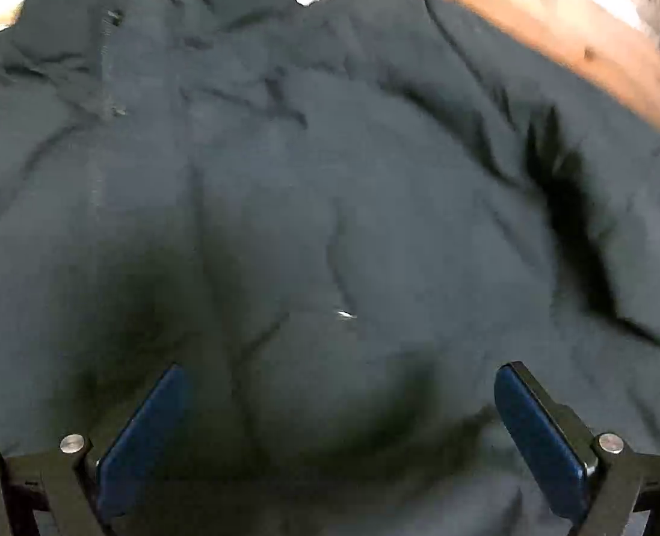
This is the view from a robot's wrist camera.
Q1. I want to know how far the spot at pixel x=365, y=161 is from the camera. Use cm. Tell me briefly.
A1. Approximately 17.7 cm.

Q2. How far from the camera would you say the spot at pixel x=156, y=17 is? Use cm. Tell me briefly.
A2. Roughly 23.1 cm from the viewpoint.

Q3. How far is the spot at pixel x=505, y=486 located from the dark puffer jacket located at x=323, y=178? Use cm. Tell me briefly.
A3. ~15.2 cm

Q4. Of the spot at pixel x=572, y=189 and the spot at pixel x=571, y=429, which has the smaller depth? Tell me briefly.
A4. The spot at pixel x=571, y=429.

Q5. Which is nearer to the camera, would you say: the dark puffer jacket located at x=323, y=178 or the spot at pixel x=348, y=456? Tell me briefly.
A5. It looks like the spot at pixel x=348, y=456 is nearer.

